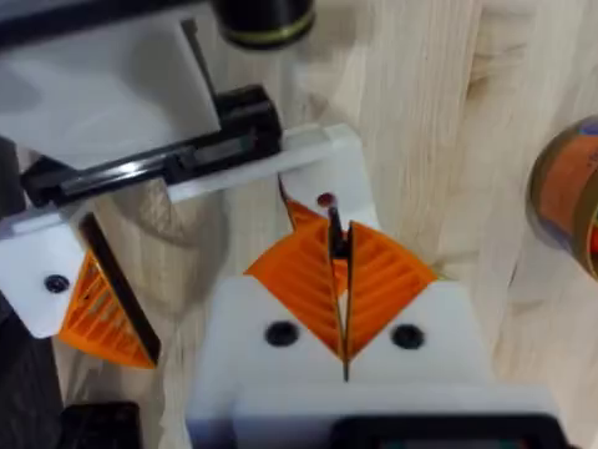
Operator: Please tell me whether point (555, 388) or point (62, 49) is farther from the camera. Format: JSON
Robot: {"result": "point (555, 388)"}
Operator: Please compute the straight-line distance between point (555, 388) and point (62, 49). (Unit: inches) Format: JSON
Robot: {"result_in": 24.2}
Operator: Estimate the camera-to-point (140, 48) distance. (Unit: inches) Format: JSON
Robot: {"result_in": 4.4}
